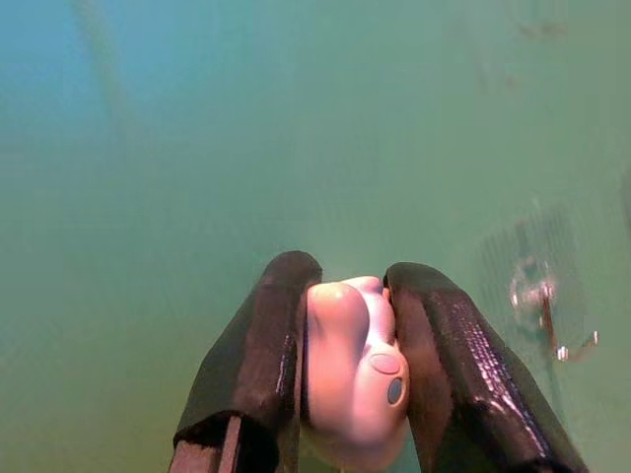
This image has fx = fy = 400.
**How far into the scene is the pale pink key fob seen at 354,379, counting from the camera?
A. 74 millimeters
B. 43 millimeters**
A.

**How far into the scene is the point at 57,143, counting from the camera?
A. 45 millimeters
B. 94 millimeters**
B.

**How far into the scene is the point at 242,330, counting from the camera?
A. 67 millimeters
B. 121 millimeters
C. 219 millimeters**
A.

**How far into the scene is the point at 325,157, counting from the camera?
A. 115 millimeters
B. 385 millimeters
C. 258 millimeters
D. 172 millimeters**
A.

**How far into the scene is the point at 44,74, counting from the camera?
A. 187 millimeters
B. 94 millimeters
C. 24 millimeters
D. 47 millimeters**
B.

